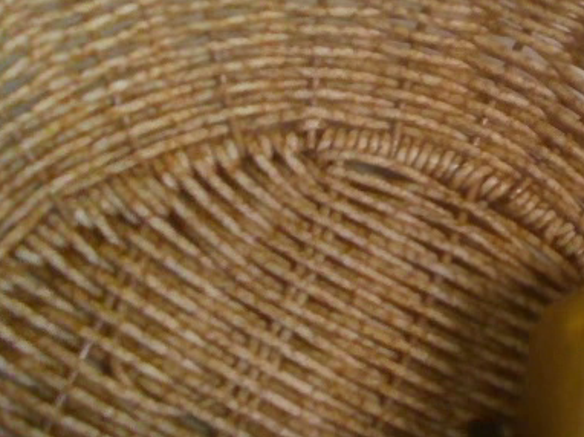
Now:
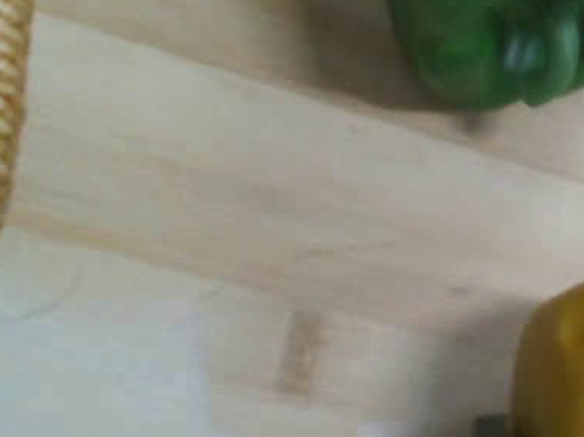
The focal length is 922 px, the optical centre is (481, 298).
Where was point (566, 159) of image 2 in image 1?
out of view
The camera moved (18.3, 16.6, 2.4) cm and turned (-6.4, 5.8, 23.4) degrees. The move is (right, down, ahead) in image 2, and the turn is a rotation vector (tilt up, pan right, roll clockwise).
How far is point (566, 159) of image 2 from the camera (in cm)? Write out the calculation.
Match in image 1: out of view, so can't triangulate
Depth ~ 22.4 cm
